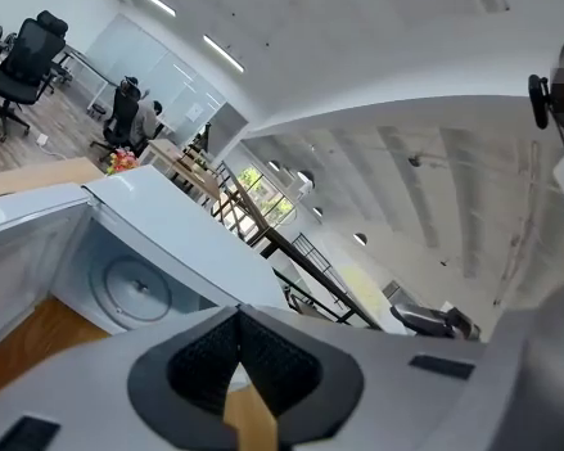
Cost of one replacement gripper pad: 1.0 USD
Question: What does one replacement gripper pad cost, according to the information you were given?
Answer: One replacement gripper pad costs 1.0 USD.

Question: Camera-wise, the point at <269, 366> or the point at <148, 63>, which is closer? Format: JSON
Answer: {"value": "point at <269, 366>"}

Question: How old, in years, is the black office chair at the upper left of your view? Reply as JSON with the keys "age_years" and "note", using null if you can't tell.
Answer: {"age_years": null, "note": "The chair's age can't be told from the photo."}

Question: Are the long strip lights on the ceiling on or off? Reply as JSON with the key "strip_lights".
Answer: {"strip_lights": "on"}

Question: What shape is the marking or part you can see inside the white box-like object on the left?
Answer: It is round.

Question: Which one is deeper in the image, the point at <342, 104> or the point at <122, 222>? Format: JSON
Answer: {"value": "point at <342, 104>"}

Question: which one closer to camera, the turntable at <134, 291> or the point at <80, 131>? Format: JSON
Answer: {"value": "turntable at <134, 291>"}

